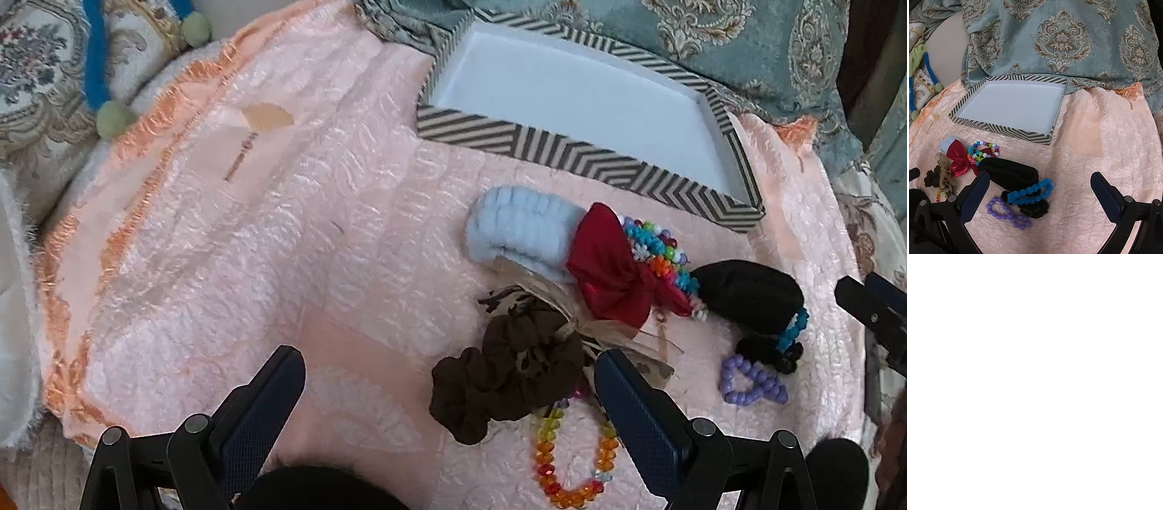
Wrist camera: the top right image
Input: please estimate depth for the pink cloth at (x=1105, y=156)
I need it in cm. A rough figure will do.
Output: 21 centimetres.
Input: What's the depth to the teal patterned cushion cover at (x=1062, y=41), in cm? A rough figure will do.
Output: 34 centimetres.
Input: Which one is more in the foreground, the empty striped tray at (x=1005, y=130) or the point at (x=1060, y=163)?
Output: The point at (x=1060, y=163).
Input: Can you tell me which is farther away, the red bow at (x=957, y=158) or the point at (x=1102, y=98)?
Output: The point at (x=1102, y=98).
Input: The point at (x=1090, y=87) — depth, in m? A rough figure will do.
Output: 0.35 metres.
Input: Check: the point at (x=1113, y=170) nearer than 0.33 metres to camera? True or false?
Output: True.
